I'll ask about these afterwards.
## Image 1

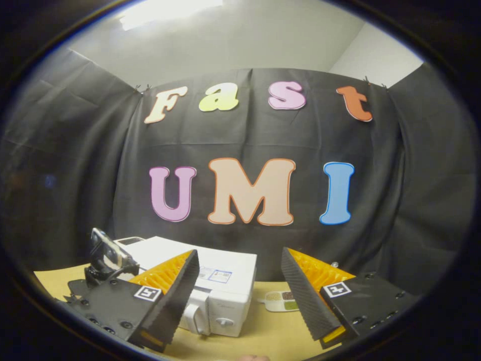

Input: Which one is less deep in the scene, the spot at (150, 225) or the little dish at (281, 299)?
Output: The little dish at (281, 299)
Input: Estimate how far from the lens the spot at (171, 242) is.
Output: About 544 mm
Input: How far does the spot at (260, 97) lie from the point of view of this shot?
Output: About 706 mm
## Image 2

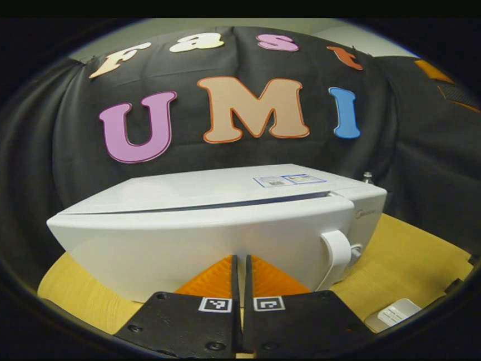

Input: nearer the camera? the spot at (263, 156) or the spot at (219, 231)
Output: The spot at (219, 231)
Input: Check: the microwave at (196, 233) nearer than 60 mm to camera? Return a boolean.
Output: False
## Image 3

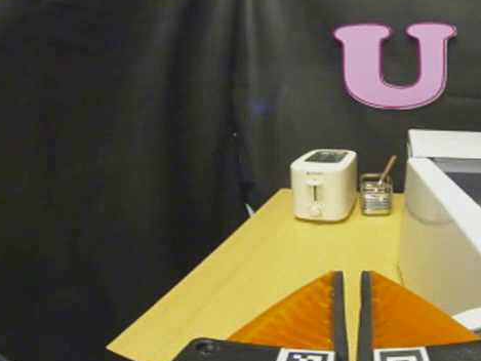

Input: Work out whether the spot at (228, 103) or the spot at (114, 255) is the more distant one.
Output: The spot at (228, 103)
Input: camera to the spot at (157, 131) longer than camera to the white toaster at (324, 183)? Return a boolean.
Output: True
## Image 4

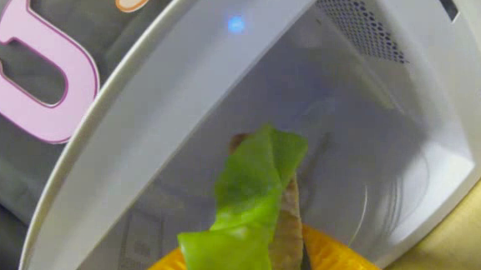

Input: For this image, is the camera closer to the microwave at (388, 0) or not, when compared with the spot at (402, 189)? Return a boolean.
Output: True
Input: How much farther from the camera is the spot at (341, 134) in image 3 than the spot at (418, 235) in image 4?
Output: 689 mm
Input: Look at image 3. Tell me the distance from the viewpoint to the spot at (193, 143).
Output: About 874 mm
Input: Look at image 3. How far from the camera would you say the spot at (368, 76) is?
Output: About 752 mm
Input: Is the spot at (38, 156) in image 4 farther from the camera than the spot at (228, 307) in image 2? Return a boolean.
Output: True
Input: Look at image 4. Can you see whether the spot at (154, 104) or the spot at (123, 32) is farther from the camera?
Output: The spot at (123, 32)
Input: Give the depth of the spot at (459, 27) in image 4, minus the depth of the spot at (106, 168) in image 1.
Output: -643 mm
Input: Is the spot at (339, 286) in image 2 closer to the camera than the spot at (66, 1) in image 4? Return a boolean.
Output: True
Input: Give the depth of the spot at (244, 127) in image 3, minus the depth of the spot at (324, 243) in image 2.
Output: 839 mm
